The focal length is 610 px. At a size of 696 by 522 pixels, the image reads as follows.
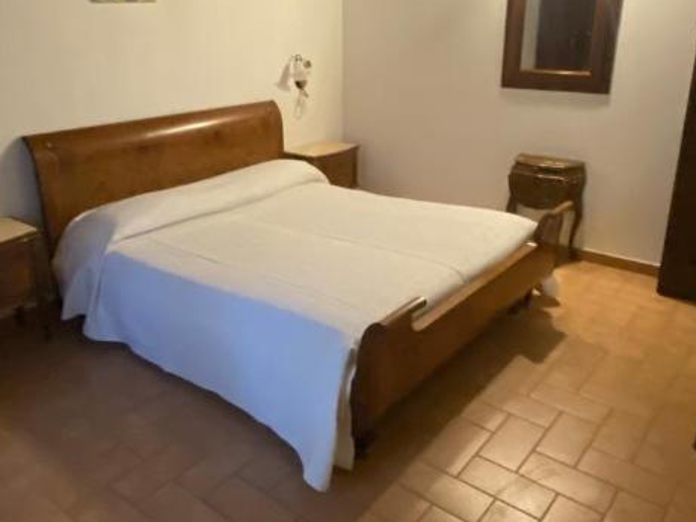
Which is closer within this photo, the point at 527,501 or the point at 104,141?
the point at 527,501

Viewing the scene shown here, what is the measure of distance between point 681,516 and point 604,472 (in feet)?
0.81

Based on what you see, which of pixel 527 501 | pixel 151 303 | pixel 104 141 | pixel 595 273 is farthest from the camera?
pixel 595 273

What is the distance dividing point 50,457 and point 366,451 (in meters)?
1.11

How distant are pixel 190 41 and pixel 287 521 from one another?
2598 millimetres

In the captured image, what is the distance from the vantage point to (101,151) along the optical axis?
2997 millimetres

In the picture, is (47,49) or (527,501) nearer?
(527,501)

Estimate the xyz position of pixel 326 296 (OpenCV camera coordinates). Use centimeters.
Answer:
(-8, 11, 213)

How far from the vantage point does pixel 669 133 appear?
3.28 meters

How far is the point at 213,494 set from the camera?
2.03 metres

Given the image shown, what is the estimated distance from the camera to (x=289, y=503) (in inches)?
78.3

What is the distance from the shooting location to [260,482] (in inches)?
81.7

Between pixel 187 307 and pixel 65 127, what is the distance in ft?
4.21

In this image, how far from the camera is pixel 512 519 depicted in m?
1.92

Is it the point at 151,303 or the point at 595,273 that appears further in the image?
the point at 595,273

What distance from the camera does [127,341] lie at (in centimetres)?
270

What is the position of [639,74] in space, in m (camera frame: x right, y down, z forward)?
(1.61, -1.05, 3.27)

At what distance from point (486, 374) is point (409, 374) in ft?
1.94

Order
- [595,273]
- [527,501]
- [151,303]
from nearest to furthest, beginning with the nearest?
[527,501]
[151,303]
[595,273]

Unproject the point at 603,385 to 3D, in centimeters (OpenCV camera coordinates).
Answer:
(105, 50, 255)

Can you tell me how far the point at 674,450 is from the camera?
219 centimetres

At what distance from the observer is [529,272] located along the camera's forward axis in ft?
9.10

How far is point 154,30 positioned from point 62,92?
2.01 feet
